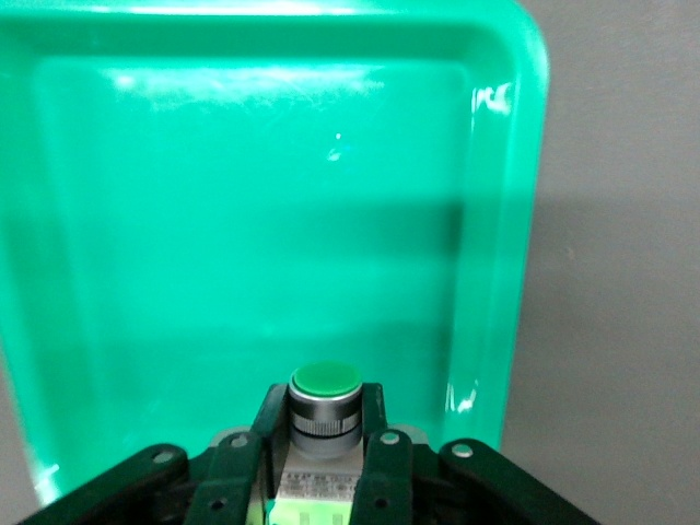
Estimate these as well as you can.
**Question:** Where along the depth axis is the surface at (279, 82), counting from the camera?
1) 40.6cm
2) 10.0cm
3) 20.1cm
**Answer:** 3

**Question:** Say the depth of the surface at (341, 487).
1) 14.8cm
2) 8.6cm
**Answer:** 1

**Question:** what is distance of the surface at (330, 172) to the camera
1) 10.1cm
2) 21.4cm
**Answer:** 2

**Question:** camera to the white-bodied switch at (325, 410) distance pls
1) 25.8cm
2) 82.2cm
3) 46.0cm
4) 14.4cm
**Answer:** 4

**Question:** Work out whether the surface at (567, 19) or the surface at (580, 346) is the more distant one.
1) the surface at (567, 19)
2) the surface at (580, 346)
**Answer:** 2

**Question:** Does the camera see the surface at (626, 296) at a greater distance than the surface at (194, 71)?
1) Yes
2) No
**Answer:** 1

